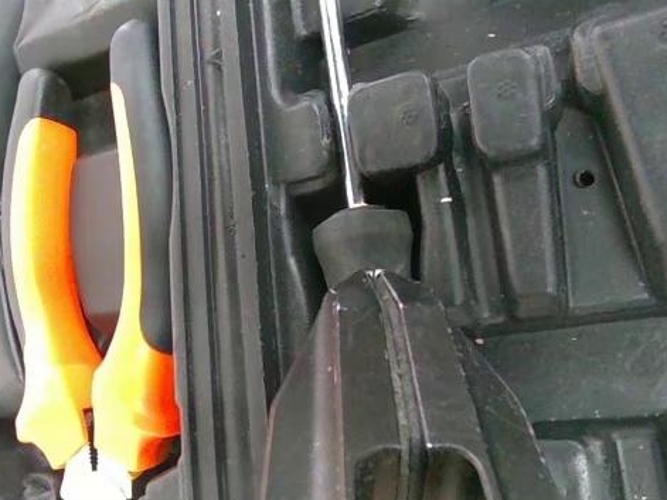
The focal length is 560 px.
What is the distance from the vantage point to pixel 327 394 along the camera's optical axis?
0.213ft

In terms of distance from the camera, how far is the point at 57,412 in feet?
0.395

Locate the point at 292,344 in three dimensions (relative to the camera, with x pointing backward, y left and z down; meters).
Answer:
(-0.106, 0.008, 0.018)

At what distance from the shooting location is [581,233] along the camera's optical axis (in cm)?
9.6

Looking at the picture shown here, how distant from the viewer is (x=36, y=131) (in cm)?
14.0

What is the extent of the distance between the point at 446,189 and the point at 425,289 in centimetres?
2.2

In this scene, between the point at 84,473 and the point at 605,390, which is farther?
the point at 84,473

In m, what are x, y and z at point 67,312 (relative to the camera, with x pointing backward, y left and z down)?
(-0.131, 0.063, 0.015)

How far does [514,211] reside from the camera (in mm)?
97

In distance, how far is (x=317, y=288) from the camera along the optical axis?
11.0cm

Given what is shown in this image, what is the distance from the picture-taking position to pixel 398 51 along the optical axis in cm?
12.4

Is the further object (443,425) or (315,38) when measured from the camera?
(315,38)

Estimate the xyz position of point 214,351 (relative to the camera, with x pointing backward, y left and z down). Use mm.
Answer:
(-107, 23, 20)

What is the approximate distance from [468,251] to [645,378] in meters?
0.036

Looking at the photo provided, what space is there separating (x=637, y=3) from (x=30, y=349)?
0.141 metres

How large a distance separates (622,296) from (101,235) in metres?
0.111

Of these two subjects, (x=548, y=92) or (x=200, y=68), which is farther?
(x=200, y=68)

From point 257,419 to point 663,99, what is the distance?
0.284 ft

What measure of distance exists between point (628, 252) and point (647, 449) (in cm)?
3.2

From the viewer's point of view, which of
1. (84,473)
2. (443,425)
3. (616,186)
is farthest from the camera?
(84,473)

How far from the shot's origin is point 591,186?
0.097 m

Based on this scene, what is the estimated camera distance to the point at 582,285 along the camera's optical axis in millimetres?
94

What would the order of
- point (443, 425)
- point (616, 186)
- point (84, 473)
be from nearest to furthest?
point (443, 425), point (616, 186), point (84, 473)
